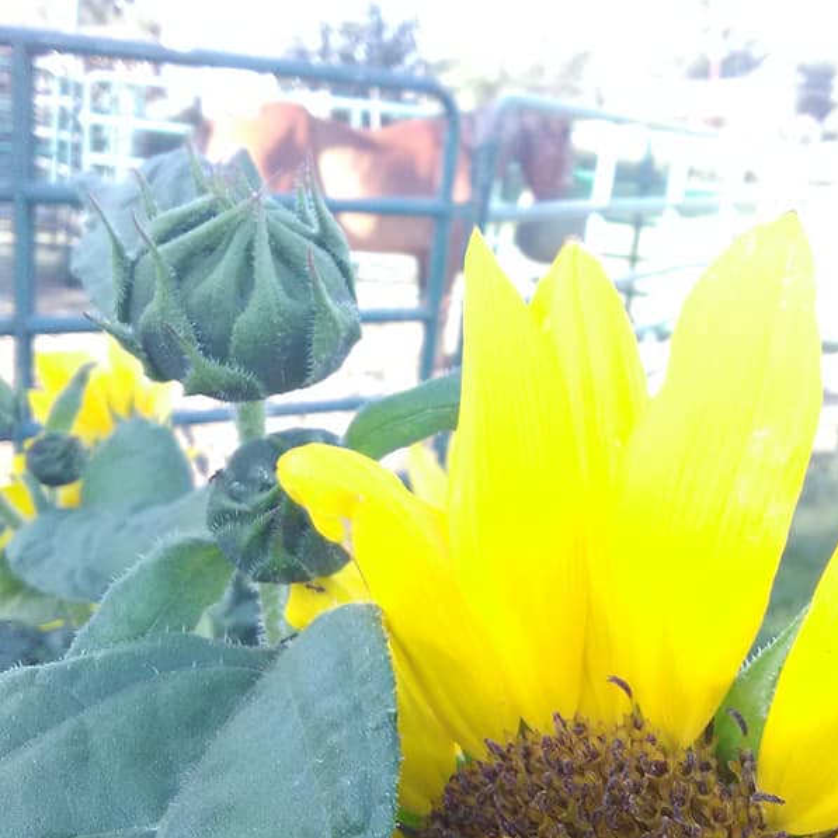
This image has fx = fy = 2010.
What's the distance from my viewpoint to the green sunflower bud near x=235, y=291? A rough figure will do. 24 centimeters.
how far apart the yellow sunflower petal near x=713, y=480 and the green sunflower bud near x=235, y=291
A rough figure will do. 7 centimeters.
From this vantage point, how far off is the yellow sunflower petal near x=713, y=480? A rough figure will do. 21 centimeters.
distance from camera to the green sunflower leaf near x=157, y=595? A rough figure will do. 24 centimeters.
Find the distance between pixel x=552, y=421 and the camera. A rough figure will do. 22 centimeters.
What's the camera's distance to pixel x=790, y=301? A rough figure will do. 21 centimeters.
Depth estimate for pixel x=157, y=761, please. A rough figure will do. 19 centimeters.
